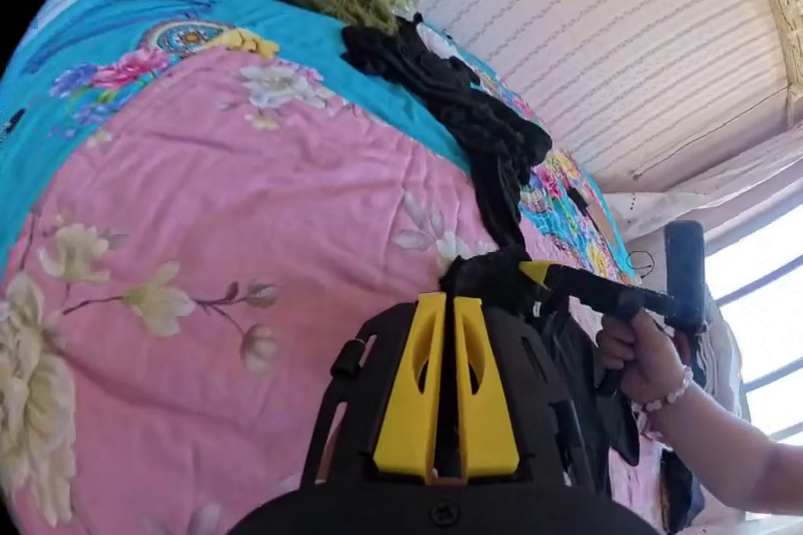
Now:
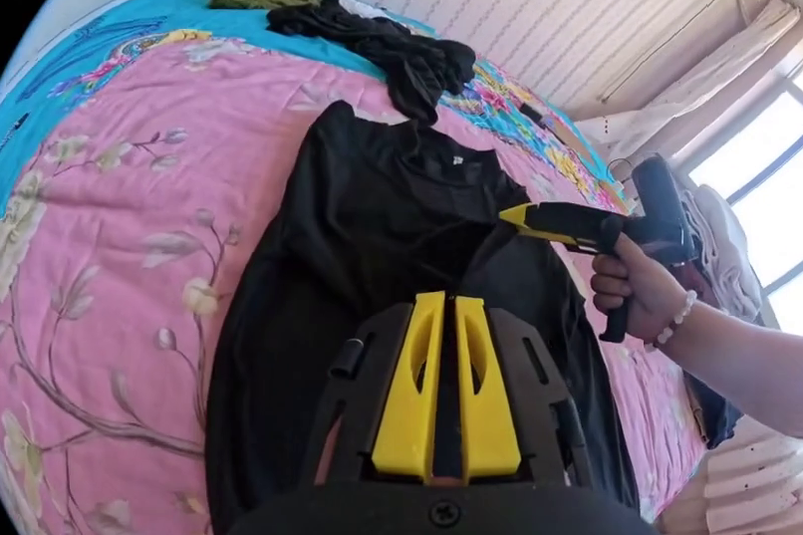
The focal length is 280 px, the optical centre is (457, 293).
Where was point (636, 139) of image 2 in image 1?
[655, 221]
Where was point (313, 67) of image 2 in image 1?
[403, 149]
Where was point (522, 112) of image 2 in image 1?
[570, 196]
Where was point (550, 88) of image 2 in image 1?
[588, 154]
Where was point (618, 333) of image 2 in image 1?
moved
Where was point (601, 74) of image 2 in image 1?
[639, 151]
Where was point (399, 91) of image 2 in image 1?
[487, 199]
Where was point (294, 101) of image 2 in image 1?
[397, 225]
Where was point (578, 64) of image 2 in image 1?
[621, 138]
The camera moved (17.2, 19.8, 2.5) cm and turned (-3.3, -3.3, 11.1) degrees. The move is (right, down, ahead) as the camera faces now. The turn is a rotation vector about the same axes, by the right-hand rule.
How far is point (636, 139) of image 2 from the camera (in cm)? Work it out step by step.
Same point in image 1: (655, 221)
Lens distortion: too large to triangulate
Estimated depth ≈ 176.5 cm
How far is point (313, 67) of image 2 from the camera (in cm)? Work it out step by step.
Same point in image 1: (403, 149)
Lens distortion: too large to triangulate
Estimated depth ≈ 40.4 cm
